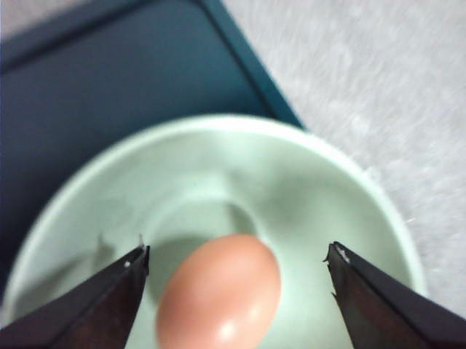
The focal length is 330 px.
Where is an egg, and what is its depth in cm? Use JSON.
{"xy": [220, 297], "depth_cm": 12.1}
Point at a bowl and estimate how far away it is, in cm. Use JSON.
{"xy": [186, 182], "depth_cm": 15.0}
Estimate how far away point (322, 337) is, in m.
0.144
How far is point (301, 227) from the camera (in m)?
0.155
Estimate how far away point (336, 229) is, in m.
0.139
